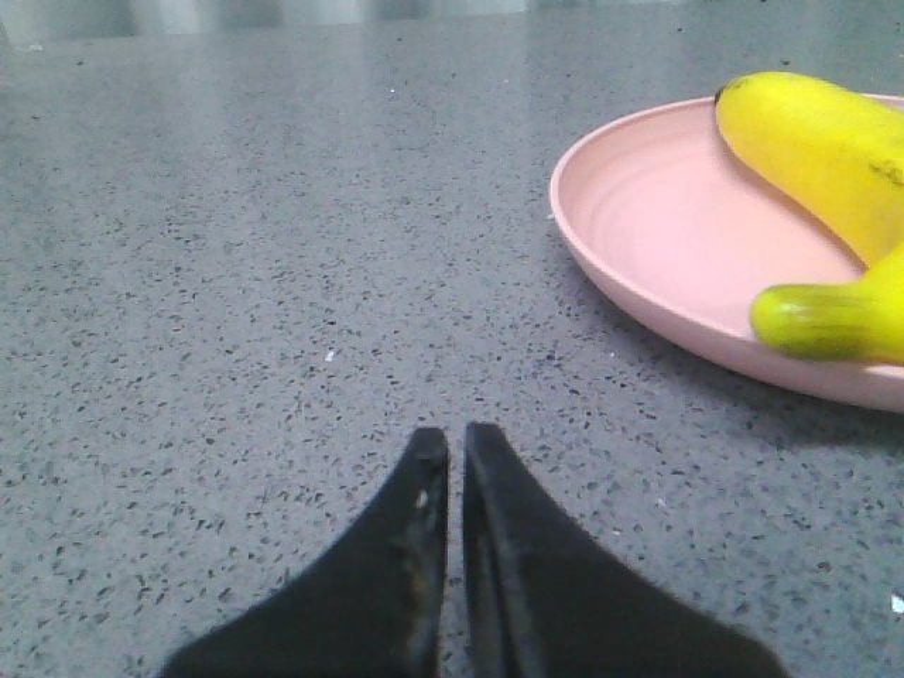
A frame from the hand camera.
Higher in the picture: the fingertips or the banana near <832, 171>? the banana near <832, 171>
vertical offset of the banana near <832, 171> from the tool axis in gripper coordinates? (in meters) up by 0.033
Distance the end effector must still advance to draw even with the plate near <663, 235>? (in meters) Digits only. 0.160
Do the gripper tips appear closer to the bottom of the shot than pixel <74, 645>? no
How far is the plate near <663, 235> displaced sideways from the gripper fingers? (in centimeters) right by 8.3
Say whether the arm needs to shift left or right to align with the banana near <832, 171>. right
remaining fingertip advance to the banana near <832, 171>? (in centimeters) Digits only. 13.5
